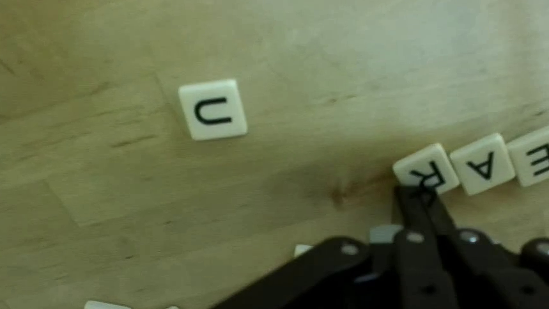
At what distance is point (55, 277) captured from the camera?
0.662ft

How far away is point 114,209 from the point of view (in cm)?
18.3

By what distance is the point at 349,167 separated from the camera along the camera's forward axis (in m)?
0.166

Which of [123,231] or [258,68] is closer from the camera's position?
[258,68]

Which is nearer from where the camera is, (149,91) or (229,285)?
(149,91)

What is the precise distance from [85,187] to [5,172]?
0.027 meters

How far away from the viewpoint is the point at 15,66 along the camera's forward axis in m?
0.158

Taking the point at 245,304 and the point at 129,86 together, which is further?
the point at 129,86

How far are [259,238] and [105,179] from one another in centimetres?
6.0

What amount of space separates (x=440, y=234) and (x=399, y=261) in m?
0.026

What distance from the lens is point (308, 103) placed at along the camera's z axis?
0.511 ft

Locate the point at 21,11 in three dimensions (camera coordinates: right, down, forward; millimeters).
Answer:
(-74, -42, 149)

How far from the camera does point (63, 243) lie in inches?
7.57

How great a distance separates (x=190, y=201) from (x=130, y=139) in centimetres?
3.1

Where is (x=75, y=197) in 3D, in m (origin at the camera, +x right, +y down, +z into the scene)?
(-0.072, 0.016, 0.181)

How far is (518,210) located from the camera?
0.170 meters

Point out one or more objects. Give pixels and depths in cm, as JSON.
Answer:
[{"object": "tile", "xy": [482, 164], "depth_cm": 15.8}]

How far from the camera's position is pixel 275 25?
14.4cm
